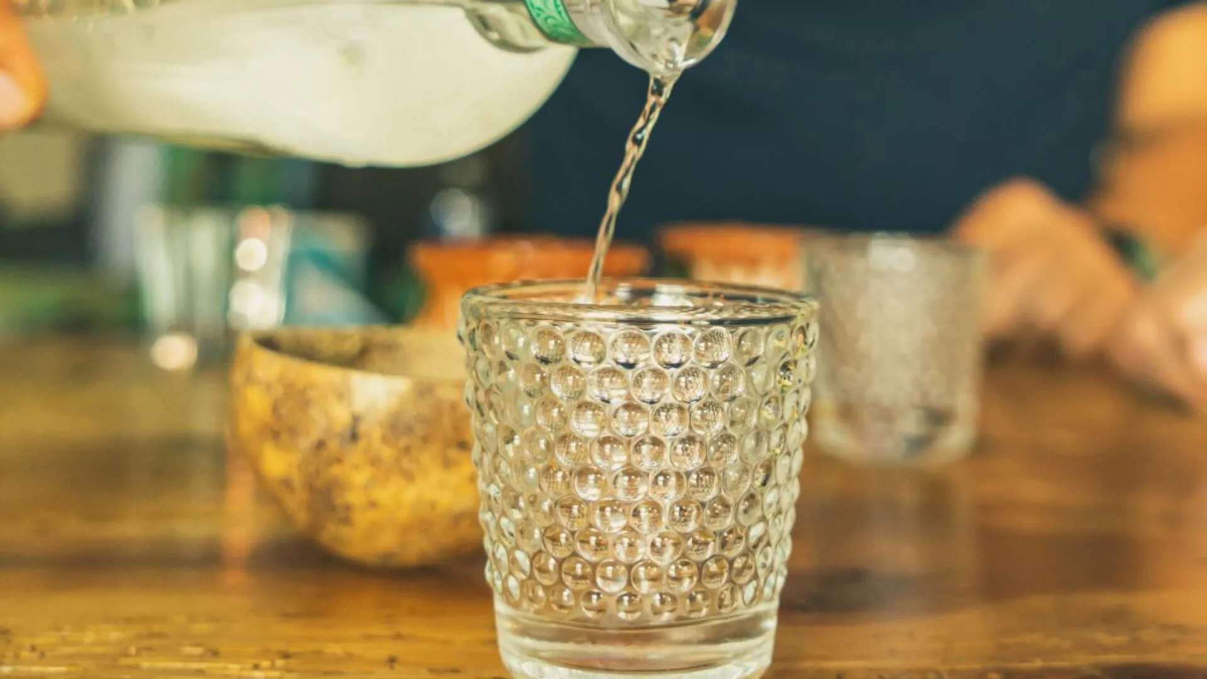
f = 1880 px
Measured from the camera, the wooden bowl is 48cm away.
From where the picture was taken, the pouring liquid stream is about 47cm away.
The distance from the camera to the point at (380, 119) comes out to 54cm.
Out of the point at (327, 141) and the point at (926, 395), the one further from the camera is the point at (926, 395).
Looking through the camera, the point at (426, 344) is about 56cm away.
